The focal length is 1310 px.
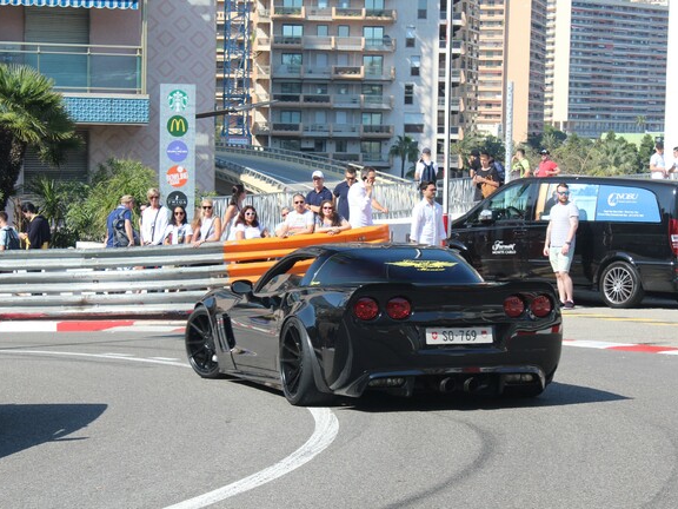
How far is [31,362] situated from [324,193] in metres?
9.06

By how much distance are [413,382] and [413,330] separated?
38cm

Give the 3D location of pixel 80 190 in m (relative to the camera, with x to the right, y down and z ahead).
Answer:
(-5.91, -1.47, 30.11)

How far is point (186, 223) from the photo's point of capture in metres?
20.8

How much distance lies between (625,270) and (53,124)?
12.9 metres

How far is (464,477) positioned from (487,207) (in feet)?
47.9

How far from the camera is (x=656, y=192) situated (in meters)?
19.0

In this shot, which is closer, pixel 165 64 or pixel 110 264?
pixel 110 264

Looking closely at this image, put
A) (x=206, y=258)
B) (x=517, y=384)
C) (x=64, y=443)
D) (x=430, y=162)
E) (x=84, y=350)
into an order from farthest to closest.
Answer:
(x=430, y=162) → (x=206, y=258) → (x=84, y=350) → (x=517, y=384) → (x=64, y=443)

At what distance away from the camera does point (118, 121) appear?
3404 cm

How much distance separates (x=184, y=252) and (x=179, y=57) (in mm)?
19628

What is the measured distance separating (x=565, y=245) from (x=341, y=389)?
33.6 feet

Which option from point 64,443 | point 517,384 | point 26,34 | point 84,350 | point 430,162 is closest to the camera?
point 64,443

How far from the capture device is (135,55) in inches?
1324

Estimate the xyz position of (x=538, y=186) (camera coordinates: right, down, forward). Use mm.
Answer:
(3134, -1063, 20634)

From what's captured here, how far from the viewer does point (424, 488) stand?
6.80 meters

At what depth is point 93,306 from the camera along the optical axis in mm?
18510

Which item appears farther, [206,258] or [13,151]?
[13,151]

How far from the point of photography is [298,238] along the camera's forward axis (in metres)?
17.9

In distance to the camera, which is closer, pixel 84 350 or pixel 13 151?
pixel 84 350

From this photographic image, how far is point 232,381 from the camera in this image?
11820 millimetres

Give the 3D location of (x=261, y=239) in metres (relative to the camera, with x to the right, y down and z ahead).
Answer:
(-1.06, -0.20, 18.12)

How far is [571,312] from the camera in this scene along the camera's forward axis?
1916 cm
